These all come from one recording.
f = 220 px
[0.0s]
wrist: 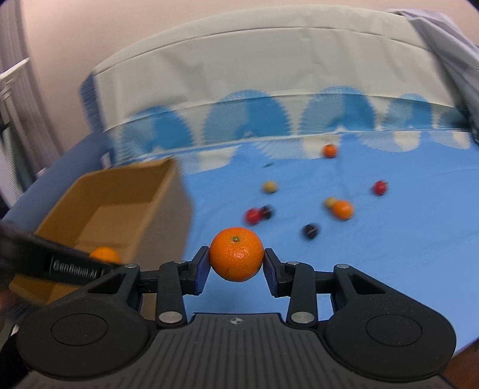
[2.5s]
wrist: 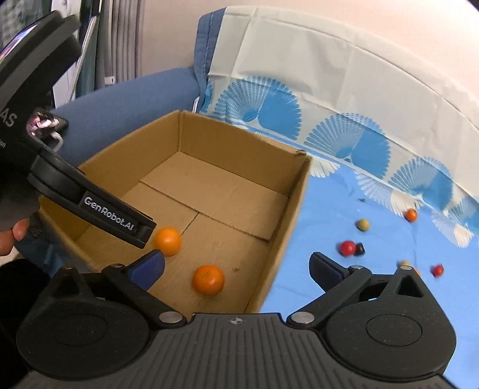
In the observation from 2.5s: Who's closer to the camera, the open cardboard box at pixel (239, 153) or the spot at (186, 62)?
It looks like the open cardboard box at pixel (239, 153) is nearer.
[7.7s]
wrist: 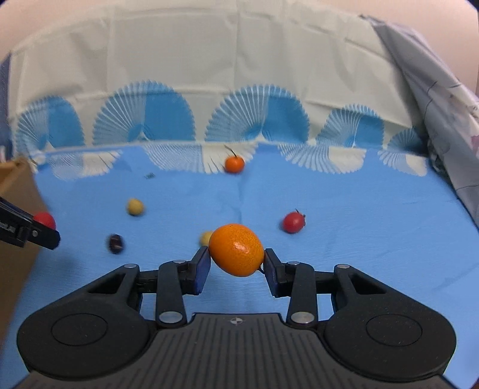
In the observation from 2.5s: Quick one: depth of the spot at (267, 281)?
It's roughly 7.4 inches from the lens.
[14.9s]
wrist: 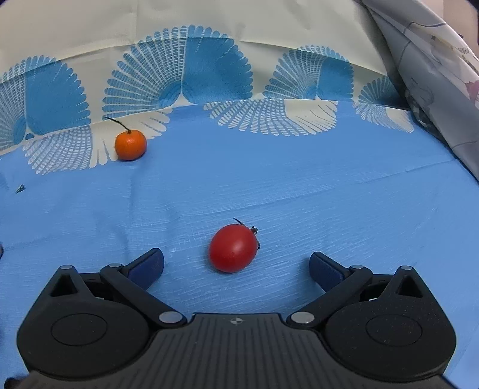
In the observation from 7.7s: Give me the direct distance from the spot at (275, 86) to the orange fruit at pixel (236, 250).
About 19.2 inches apart.
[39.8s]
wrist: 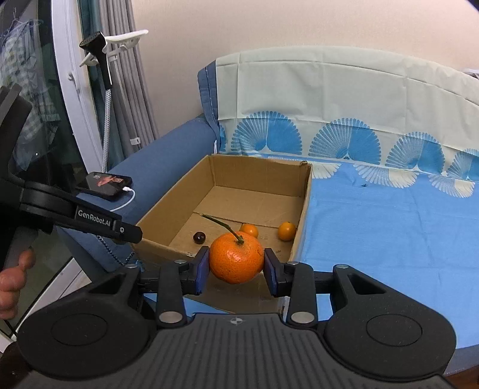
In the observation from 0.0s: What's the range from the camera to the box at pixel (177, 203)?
15.4 inches or so.
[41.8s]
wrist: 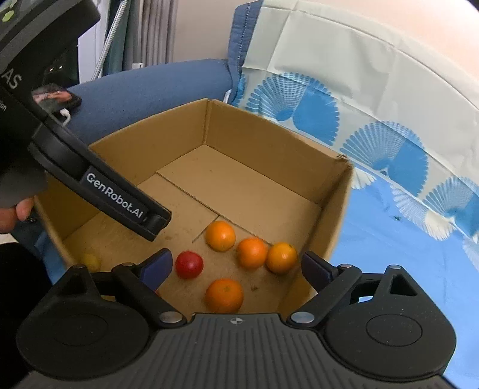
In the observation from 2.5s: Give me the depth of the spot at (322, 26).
I'd say 17.9 inches.
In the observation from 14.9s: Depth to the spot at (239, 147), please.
Its depth is about 10.1 inches.
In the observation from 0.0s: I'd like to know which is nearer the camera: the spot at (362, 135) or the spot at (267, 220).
The spot at (267, 220) is closest.
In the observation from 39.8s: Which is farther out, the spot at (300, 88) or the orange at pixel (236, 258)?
The more distant is the spot at (300, 88).
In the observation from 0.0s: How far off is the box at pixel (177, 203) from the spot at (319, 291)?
That's roughly 13.2 inches.
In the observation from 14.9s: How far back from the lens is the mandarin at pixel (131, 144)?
Maybe 8.8 inches.
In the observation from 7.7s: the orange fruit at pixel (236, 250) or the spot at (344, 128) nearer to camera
That's the orange fruit at pixel (236, 250).
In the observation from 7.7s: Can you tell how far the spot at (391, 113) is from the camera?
That's 21.7 inches.
